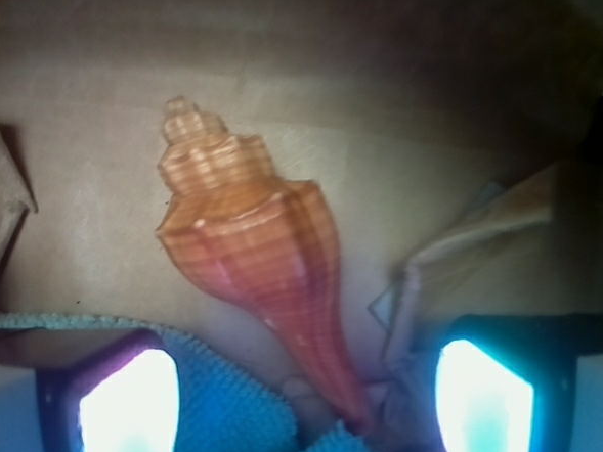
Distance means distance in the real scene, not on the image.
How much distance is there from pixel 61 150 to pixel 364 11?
3.67 inches

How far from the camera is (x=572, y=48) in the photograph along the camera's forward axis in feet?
0.298

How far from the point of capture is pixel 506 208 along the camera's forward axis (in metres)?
0.090

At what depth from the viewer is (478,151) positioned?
98 millimetres

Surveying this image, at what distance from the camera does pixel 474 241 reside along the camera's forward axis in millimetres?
92

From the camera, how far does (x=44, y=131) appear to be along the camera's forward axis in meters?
0.090

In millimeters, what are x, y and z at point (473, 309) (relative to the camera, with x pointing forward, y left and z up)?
(94, -48, -23)

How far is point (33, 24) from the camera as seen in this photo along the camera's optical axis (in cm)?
8.6

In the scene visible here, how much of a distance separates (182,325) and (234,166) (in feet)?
0.151

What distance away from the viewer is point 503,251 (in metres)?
0.095

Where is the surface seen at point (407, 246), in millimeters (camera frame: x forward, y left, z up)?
(95, -30, -6)

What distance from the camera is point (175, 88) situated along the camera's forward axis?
0.310 ft

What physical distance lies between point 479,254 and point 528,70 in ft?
0.182

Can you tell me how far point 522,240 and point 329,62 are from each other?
7.5 cm

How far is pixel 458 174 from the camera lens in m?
0.097

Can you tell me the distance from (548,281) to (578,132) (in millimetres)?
46

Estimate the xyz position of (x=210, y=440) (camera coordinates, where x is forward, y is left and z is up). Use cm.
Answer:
(8.2, 2.3, -5.5)
